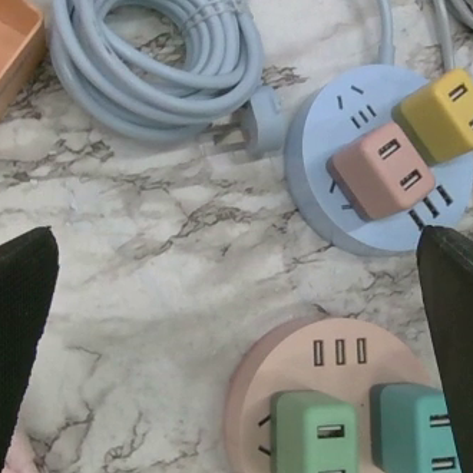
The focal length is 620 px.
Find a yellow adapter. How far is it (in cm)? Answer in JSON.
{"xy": [446, 115], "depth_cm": 31.4}
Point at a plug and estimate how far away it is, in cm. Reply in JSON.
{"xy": [314, 426], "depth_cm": 25.7}
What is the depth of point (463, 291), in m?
0.12
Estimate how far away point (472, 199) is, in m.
0.39
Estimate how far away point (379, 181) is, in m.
0.29
